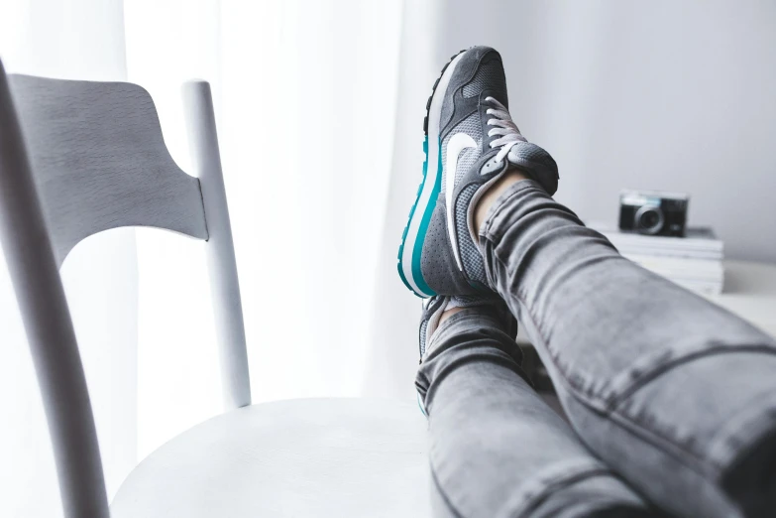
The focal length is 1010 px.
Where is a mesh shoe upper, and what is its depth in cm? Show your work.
Pixel: (464, 174)
Edges: (436, 293), (492, 49)
Size in pixels = √((492 - 436)² + (293 - 49)²) = 250 px
Real size ≈ 25.4 cm
Distance = focal length × real size / size in pixels = 1010 × 25.4 / 250 = 102.6 cm
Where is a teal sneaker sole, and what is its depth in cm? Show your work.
Pixel: (425, 190)
Edges: (409, 289), (455, 55)
Size in pixels = √((455 - 409)² + (289 - 55)²) = 238 px
Real size ≈ 24.8 cm
Distance = focal length × real size / size in pixels = 1010 × 24.8 / 238 = 105.2 cm
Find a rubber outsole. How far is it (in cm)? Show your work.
Pixel: (423, 180)
Edges: (405, 285), (453, 55)
Size in pixels = √((453 - 405)² + (285 - 55)²) = 235 px
Real size ≈ 25.3 cm
Distance = focal length × real size / size in pixels = 1010 × 25.3 / 235 = 108.7 cm
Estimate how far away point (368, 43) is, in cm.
136.1
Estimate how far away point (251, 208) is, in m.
1.250
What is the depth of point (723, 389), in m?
0.625
